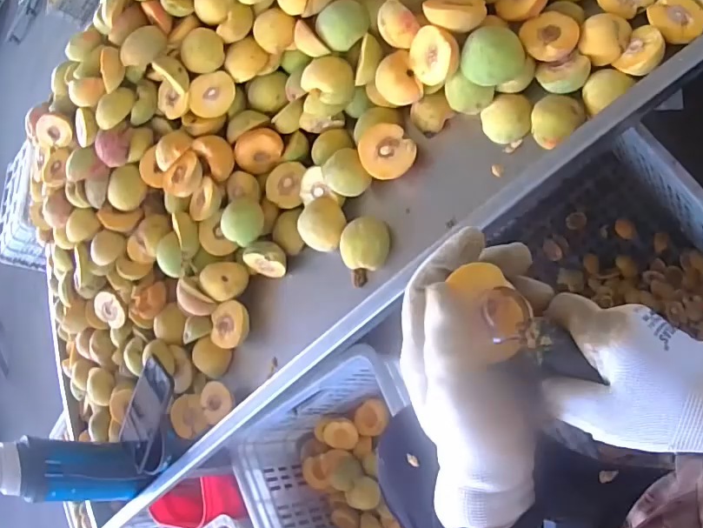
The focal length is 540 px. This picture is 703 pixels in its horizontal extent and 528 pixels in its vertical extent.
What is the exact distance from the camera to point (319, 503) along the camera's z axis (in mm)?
936

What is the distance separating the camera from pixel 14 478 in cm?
61.9

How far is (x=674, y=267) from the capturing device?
724 millimetres

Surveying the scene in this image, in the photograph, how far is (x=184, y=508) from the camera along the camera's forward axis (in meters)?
1.097

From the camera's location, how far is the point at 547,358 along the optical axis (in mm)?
276

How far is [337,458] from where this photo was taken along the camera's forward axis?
2.877ft

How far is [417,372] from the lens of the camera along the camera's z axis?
0.299m

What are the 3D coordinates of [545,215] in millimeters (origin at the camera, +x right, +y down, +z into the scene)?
(335, -88, 890)

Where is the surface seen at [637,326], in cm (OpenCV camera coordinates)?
(15.2, 3.2, 25.6)

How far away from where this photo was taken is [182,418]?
2.406 feet

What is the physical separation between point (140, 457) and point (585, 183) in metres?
0.855

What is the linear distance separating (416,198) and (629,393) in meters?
0.388

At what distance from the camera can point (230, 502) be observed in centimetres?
94.3

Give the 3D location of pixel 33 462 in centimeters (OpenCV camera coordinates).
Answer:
(-47.0, 26.5, 63.1)
